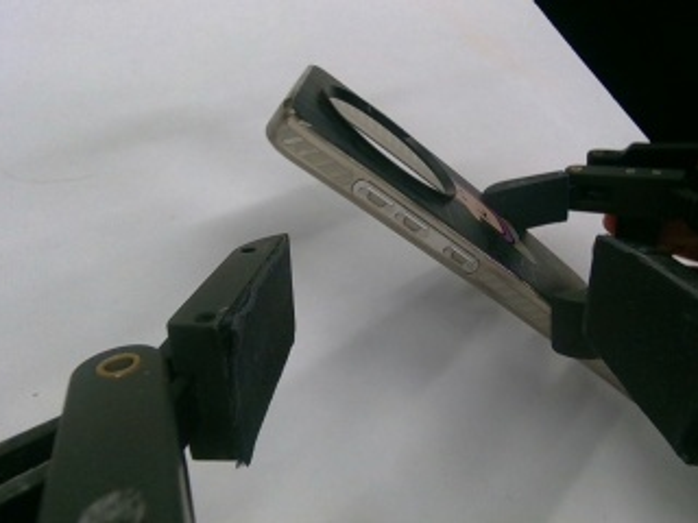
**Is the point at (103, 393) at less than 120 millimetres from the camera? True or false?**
True

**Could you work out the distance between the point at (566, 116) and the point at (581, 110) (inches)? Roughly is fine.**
1 inch

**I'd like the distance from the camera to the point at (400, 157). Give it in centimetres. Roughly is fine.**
18 centimetres

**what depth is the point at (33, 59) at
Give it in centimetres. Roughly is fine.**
21 centimetres

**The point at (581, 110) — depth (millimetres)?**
395 millimetres

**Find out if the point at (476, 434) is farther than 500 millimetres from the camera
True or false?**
False

